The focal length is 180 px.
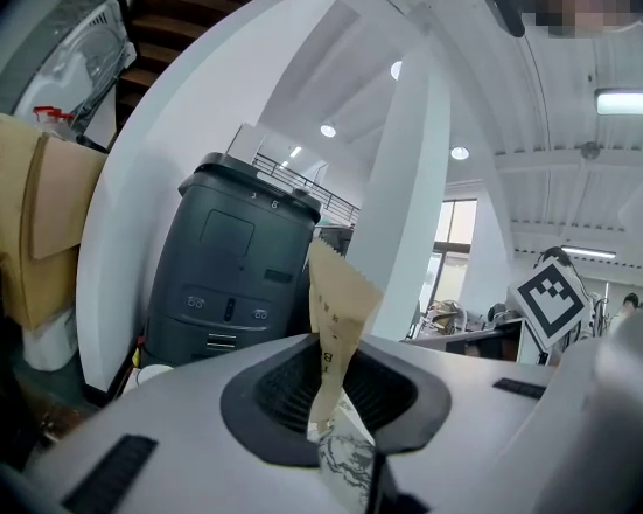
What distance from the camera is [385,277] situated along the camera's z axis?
0.50 metres

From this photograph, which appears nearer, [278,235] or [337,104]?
[278,235]

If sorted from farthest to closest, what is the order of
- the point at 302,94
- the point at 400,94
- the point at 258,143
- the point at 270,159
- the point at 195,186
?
the point at 270,159 > the point at 302,94 > the point at 258,143 > the point at 400,94 > the point at 195,186

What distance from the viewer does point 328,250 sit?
96 millimetres

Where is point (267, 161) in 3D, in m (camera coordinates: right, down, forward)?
(-1.753, -3.044, 5.108)

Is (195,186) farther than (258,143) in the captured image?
No

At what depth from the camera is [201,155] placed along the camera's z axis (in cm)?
84.6

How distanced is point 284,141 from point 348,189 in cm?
282.2

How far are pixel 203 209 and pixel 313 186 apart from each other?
234.45 inches

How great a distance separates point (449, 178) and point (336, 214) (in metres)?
4.16

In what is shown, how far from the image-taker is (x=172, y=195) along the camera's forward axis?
682 mm

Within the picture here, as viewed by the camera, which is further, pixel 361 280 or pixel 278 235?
pixel 278 235

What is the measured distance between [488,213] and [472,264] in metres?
1.65

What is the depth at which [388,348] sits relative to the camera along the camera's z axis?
8.2cm

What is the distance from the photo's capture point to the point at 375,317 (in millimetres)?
485

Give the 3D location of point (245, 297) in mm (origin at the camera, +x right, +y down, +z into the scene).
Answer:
(-268, 144, 595)

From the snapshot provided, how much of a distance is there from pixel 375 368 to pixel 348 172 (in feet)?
22.06

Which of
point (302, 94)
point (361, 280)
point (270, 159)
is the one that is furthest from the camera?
point (270, 159)

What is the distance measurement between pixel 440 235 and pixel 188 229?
6.66m

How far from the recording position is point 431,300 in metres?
5.02

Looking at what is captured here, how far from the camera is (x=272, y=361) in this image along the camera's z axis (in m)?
0.07

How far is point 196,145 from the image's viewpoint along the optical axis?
2.283 ft

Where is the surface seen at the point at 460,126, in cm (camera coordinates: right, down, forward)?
(334.6, -311.3, 290.6)
